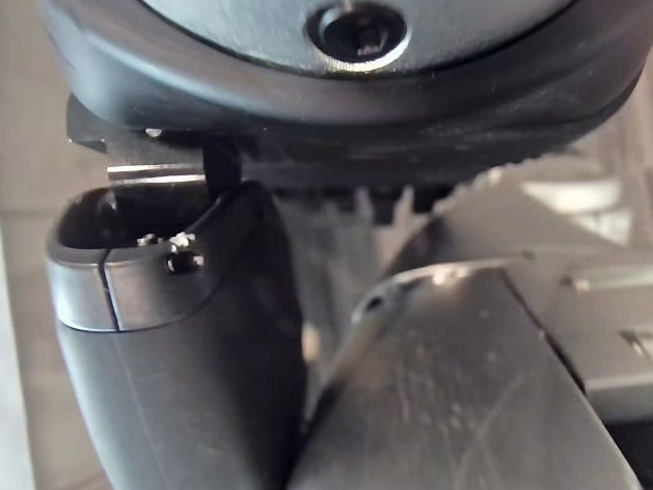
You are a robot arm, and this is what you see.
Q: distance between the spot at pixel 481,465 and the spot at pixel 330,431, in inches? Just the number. 1.0
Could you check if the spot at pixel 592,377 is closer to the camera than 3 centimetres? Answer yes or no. no
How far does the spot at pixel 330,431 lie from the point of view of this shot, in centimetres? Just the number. 6.1
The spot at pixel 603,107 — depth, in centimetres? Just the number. 5.3
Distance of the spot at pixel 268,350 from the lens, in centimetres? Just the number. 6.2
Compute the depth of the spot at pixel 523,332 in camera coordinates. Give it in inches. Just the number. 2.5
